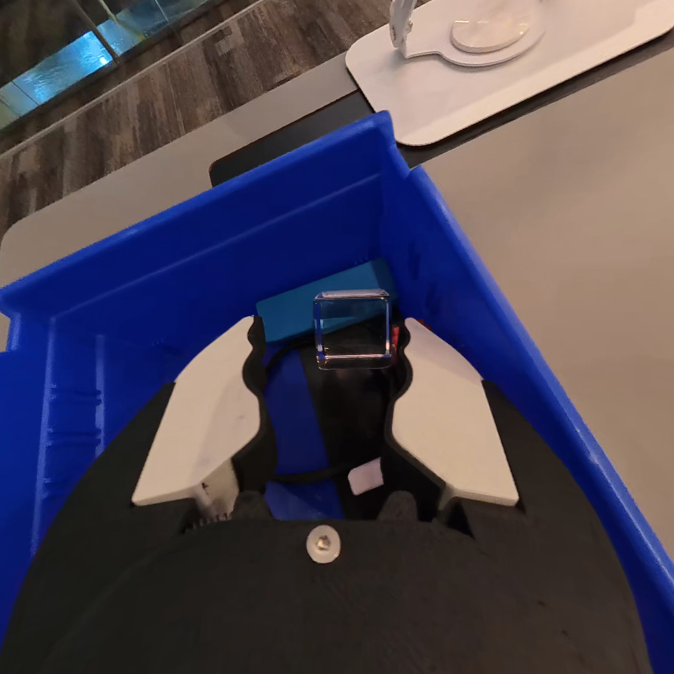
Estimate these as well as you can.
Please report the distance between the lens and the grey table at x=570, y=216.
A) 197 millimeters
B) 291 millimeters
A
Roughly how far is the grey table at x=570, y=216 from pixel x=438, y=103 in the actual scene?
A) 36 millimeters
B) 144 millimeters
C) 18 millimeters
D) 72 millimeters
B
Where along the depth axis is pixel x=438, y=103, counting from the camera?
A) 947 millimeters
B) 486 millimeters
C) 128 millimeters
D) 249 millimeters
D
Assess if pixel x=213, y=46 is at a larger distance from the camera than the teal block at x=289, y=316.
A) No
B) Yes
B
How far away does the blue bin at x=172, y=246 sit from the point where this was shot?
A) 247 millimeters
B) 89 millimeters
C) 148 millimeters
C
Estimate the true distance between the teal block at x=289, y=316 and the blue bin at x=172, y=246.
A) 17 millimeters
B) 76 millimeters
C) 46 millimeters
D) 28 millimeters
B
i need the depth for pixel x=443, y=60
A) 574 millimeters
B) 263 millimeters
B
